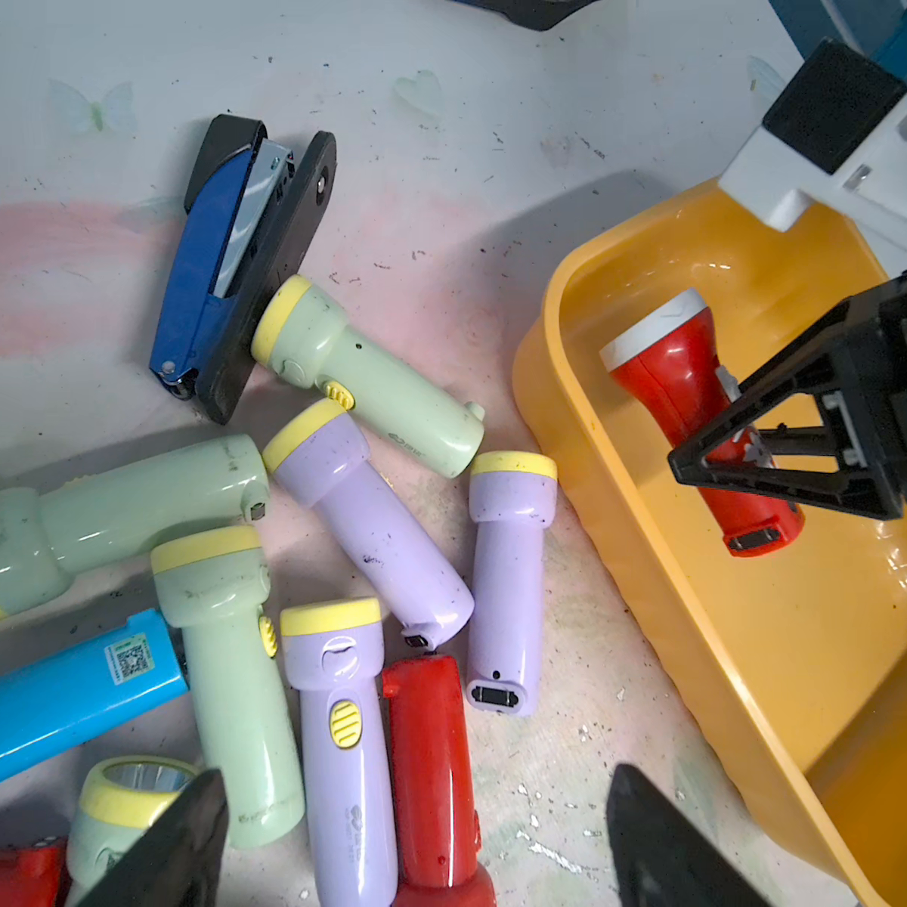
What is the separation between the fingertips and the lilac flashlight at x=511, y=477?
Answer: 174 millimeters.
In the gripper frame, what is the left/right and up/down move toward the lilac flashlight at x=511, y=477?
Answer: Right 47 millimeters; down 24 millimeters.
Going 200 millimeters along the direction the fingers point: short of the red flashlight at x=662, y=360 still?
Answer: No.
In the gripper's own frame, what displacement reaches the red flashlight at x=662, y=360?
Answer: Right 111 millimeters; up 31 millimeters; forward 166 millimeters.
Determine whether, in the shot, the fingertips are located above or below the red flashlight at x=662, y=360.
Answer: Below.
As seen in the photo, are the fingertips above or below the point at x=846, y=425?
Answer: Below.
